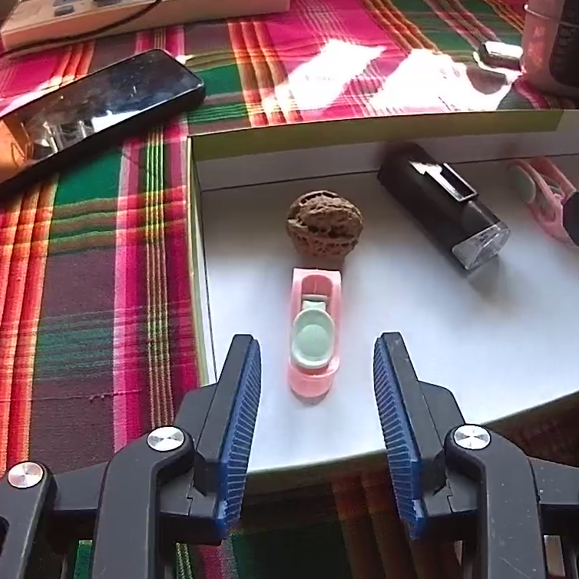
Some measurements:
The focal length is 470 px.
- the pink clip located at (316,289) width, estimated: 1.7 centimetres
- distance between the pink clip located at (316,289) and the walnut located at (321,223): 2.7 centimetres
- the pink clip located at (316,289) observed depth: 17.6 centimetres
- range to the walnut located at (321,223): 18.7 centimetres
